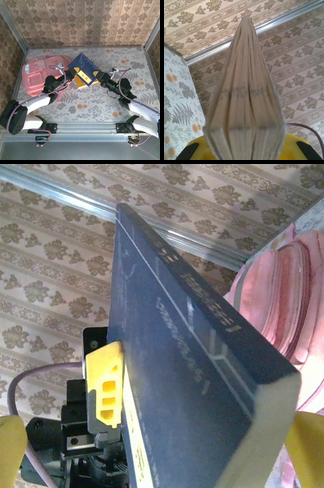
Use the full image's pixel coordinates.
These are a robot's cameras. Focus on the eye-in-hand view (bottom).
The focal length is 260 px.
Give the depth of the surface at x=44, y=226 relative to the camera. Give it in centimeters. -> Around 78.5 centimeters.
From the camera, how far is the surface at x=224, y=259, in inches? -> 34.0 inches.
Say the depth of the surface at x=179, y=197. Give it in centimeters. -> Roughly 70.9 centimeters.
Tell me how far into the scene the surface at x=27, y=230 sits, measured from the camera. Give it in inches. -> Roughly 30.4 inches from the viewpoint.
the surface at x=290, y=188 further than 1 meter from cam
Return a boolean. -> false
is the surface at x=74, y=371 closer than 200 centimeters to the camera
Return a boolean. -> true
